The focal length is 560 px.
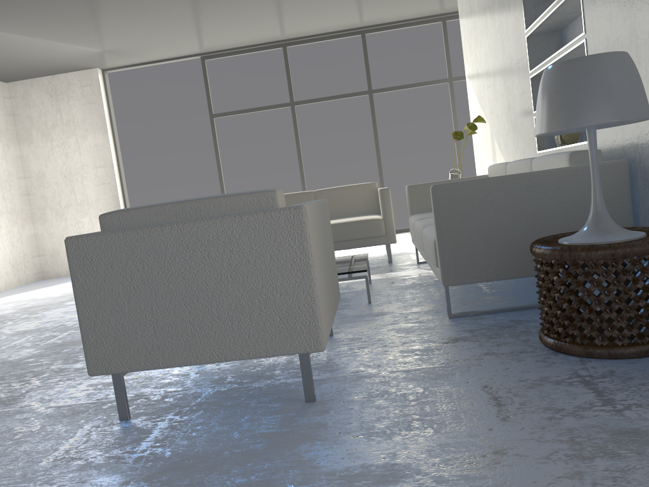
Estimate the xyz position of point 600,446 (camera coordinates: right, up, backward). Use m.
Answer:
(0.60, -0.44, -1.21)

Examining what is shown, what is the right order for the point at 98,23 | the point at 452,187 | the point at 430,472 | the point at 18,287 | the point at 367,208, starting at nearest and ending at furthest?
1. the point at 430,472
2. the point at 452,187
3. the point at 367,208
4. the point at 98,23
5. the point at 18,287

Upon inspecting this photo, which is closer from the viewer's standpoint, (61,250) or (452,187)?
(452,187)

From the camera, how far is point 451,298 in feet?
9.43

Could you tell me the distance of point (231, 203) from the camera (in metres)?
1.71

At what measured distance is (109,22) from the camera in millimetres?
5372

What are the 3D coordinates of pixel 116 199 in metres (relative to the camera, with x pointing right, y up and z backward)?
(-2.60, 0.55, -7.03)

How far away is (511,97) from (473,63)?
133 cm

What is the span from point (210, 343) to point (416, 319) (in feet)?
3.74

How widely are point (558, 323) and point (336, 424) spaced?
0.83m

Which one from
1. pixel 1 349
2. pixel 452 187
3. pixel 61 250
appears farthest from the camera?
pixel 61 250

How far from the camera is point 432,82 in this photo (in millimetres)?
6719

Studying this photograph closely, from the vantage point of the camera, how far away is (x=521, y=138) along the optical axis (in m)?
3.93

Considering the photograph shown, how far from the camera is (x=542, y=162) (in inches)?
108

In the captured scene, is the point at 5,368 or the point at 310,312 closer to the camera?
the point at 310,312

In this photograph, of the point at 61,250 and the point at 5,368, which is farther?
the point at 61,250

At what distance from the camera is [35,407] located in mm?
2018

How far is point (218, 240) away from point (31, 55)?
5601 millimetres

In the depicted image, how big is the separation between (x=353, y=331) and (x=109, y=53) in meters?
5.29

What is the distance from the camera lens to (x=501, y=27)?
4.09m

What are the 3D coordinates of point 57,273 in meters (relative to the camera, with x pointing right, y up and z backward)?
(-3.42, -0.39, -7.19)

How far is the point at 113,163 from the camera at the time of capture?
6993 mm

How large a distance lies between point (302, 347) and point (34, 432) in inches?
35.3
